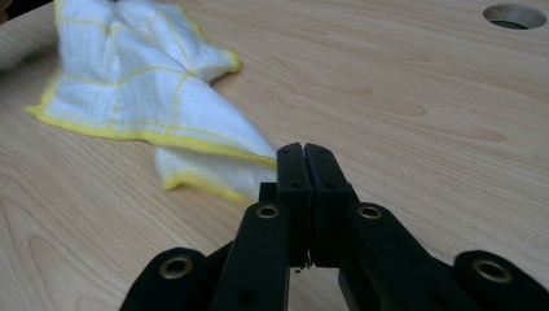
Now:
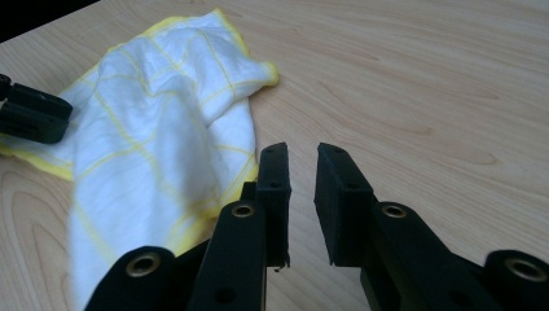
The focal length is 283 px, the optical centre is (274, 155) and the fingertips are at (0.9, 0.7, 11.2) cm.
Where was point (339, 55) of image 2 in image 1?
[293, 32]
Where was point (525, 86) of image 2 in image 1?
[453, 49]
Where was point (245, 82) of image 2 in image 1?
[206, 67]
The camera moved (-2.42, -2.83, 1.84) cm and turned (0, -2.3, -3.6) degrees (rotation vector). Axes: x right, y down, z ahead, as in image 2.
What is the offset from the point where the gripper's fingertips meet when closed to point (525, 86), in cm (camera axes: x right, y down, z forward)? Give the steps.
Same point in image 1: (453, 49)
Lens distortion: small
With the camera's turn undone = (453, 49) rotated by (0, 2.3, 3.6) degrees = (476, 58)
Parallax in x = 476 − 525 = -49 px
Pixels from centre = 476 − 274 = 202 px
Depth = (focal length × move right − pixels from centre × move ahead) / parallax = (283 × (-2.42) − 202 × 1.84) / (-49) = (-684.86 − 371.68) / (-49) = -1056.54 / (-49) = 21.6 cm
Right of the camera ≈ 19.4 cm
Down from the camera ≈ -5.3 cm
From the fingertips = (right, down, depth) − fingertips = (19.4, -5.3, 21.6) − (0.9, 0.7, 11.2) = (18.5, -6.0, 10.4) cm
Would closing now pinch that exact spot? no
